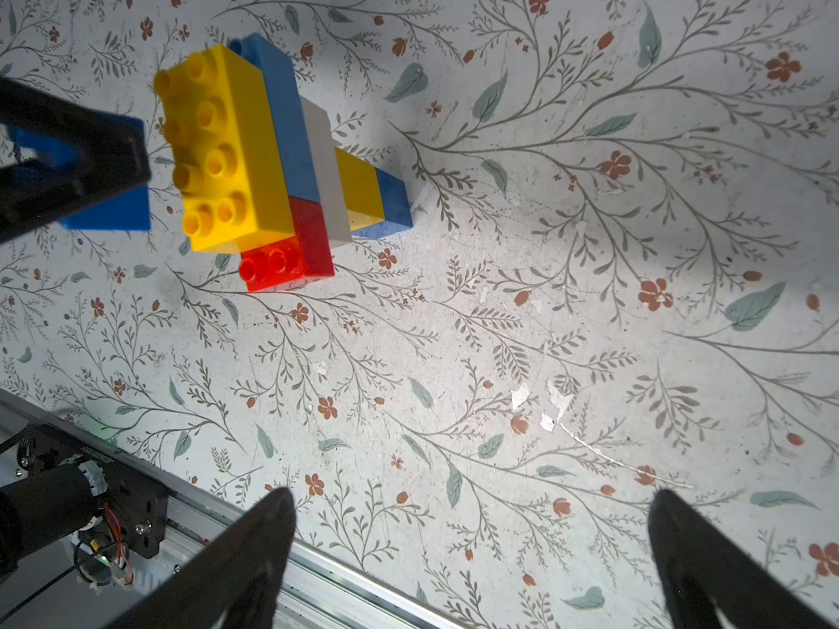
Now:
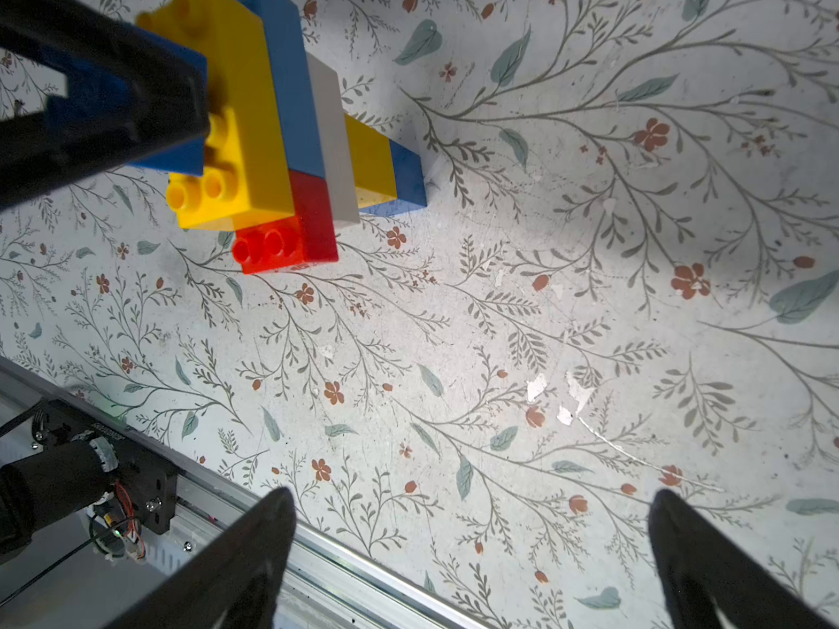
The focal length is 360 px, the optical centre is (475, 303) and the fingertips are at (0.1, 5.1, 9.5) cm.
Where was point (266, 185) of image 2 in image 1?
[270, 210]
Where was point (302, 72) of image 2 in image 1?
[297, 112]
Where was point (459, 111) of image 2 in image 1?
[444, 144]
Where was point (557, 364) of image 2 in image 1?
[538, 374]
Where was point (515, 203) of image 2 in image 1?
[496, 226]
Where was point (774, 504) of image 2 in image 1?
[739, 498]
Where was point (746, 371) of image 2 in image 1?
[708, 375]
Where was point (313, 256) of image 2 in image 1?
[312, 271]
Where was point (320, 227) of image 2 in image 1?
[317, 246]
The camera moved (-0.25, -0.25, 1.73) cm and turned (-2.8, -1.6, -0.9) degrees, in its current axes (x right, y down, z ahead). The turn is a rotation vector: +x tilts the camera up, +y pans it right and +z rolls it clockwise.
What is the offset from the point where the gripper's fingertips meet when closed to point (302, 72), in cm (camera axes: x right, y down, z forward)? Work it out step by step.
In image 1: (297, 112)
Lens distortion: small, but non-square pixels can throw off triangulation
Depth by eye ≈ 14.1 cm
Right of the camera ≈ -6.8 cm
Down from the camera ≈ -8.4 cm
Offset = (right, down, depth) - fingertips = (-6.8, -8.4, 14.1) - (0.1, 5.1, 9.5) = (-6.9, -13.5, 4.6) cm
Is that point where the fingertips would close? no
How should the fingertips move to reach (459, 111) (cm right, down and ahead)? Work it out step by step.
In image 1: (444, 144)
Lens distortion: small, but non-square pixels can throw off triangulation
Depth by eye ≈ 22.4 cm
Right of the camera ≈ -1.0 cm
Down from the camera ≈ -11.1 cm
Offset = (right, down, depth) - fingertips = (-1.0, -11.1, 22.4) - (0.1, 5.1, 9.5) = (-1.1, -16.2, 12.9) cm
Is that point where the fingertips would close? no
